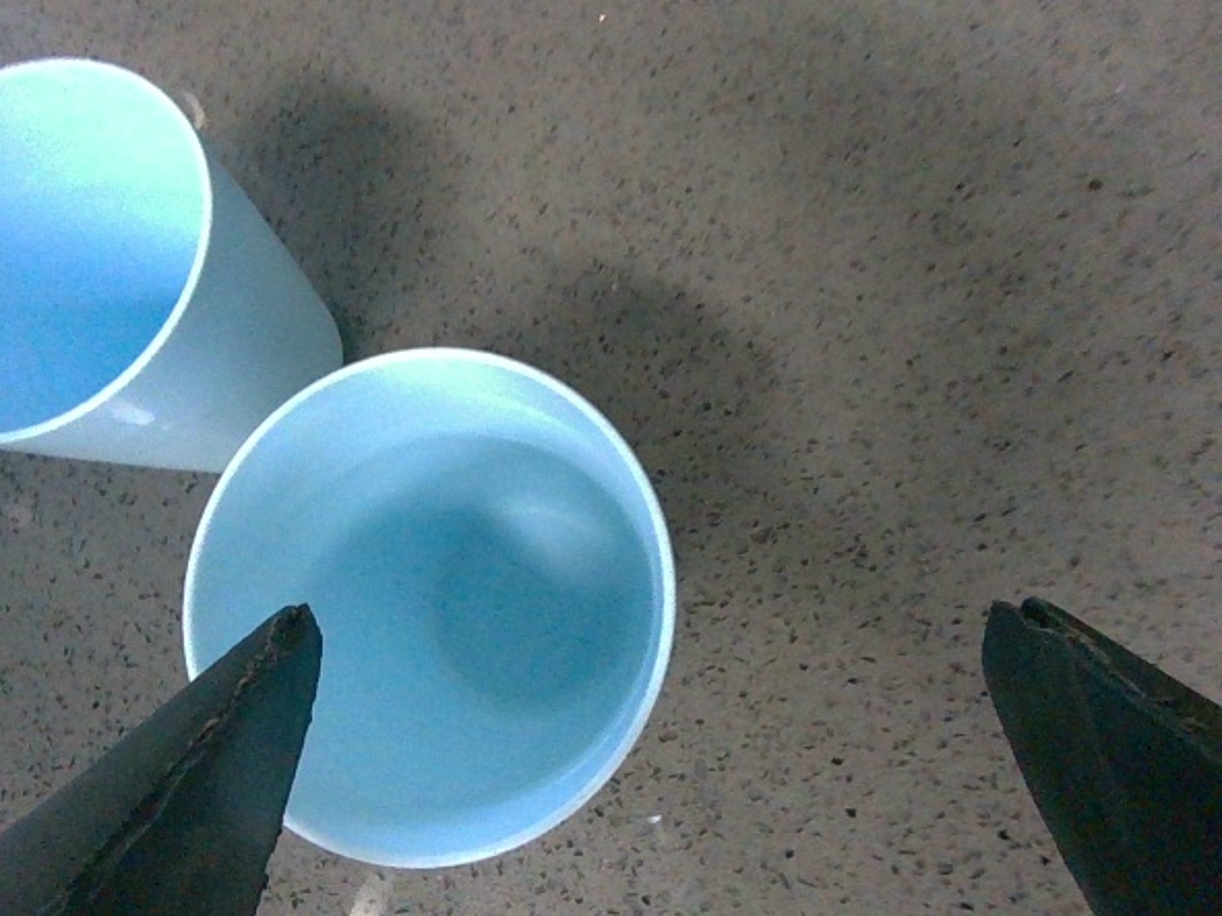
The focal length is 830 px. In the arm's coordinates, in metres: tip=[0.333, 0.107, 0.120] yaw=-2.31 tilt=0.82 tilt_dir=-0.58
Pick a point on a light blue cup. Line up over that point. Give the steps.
Light blue cup: at (466, 526)
Where the gripper would land: (634, 630)
Gap right in the image ≈ -0.047 m
Gap up in the image ≈ 0.030 m
Image right, in the arm's axes = (cos(yaw), sin(yaw)) = (cos(-2.31), sin(-2.31)) = (-0.674, -0.739)
Image up, in the arm's axes = (-sin(yaw), cos(yaw)) = (0.739, -0.674)
Move = gap right · image right + gap up · image up = -0.047 · (-0.674, -0.739) + 0.030 · (0.739, -0.674) = (0.054, 0.015) m
Goal = tip + move = (0.333, 0.107) + (0.054, 0.015) = (0.387, 0.122) m
Length of the move = √(0.054² + 0.015²) = 0.056 m
Lined up before moving (within 0.02 m)? 0.056 ≥ 0.02, so no
